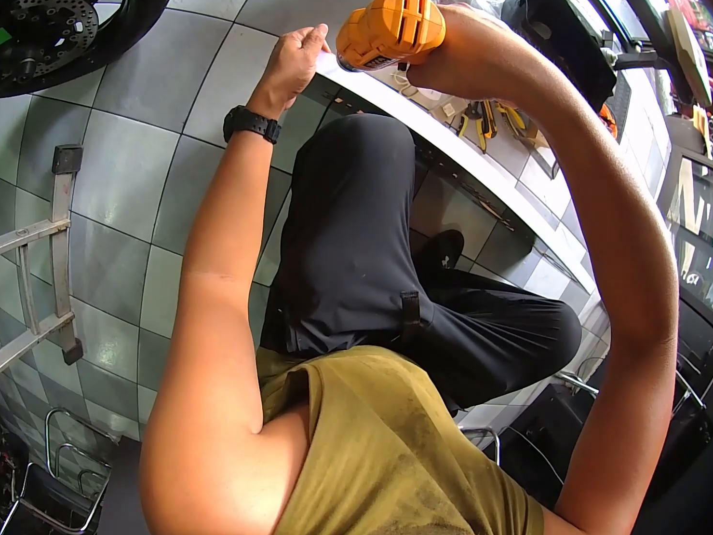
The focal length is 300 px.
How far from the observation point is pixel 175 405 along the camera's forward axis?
160mm

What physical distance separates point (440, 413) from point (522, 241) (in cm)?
80.2

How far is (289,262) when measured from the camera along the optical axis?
1.238 feet

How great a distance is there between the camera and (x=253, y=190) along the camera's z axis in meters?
0.322

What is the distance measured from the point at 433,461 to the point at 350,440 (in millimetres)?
81

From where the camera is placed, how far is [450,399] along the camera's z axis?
1.536 feet

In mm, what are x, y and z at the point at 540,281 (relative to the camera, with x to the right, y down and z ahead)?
(739, 56, 1023)

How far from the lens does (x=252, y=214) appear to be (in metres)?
0.328

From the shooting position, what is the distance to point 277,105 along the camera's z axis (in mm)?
303

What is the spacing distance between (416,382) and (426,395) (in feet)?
0.070

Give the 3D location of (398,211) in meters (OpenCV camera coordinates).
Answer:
(0.054, -0.070, 0.370)

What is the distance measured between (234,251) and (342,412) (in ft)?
0.677

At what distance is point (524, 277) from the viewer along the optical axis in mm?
998

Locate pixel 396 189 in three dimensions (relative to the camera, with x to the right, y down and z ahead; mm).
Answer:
(50, -96, 357)

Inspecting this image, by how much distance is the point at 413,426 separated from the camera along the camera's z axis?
23.4 cm

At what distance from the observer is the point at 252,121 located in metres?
0.295

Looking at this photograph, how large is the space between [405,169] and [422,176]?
40.6 centimetres
